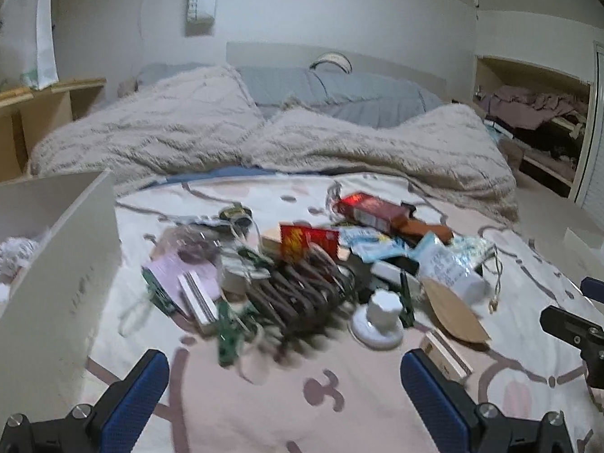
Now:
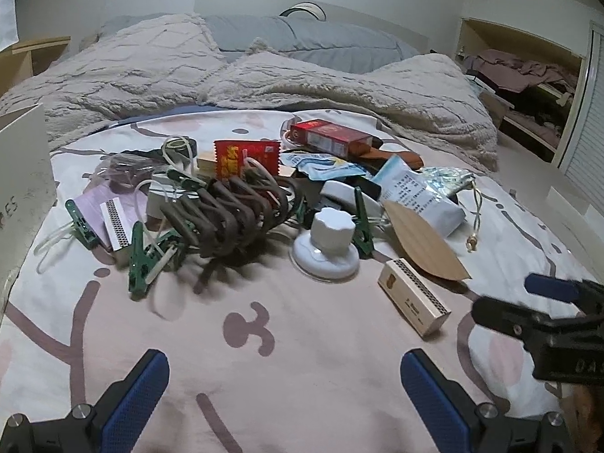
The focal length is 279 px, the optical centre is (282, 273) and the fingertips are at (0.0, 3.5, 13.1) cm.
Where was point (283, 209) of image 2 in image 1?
[346, 292]
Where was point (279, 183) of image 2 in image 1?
[340, 268]
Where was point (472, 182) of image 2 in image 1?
[494, 252]
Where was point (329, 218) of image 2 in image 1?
[383, 301]
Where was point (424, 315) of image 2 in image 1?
[453, 375]
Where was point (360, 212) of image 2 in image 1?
[404, 291]
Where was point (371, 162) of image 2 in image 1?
[409, 236]
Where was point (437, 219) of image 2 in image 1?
[464, 290]
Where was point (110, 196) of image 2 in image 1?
[181, 266]
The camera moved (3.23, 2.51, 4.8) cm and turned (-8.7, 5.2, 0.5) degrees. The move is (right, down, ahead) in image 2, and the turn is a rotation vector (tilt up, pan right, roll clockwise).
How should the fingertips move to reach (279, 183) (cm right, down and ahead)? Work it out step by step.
Match in image 1: (340, 268)
Lens distortion: too large to triangulate
Estimated depth ≈ 20.8 cm
Right of the camera ≈ -0.2 cm
Down from the camera ≈ -6.9 cm
Offset = (right, down, depth) - fingertips = (-0.2, -6.9, 20.8) - (0.0, 3.5, 13.1) = (-0.2, -10.4, 7.7) cm
Would the fingertips close on that exact spot? no
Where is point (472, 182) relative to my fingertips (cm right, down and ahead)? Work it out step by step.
Match in image 1: (494, 252)
Lens distortion: too large to triangulate
Estimated depth ≈ 22.0 cm
Right of the camera ≈ 19.1 cm
Down from the camera ≈ -9.1 cm
Offset = (right, down, depth) - fingertips = (19.1, -9.1, 22.0) - (0.0, 3.5, 13.1) = (19.1, -12.6, 8.9) cm
Would the fingertips close on that exact spot? no
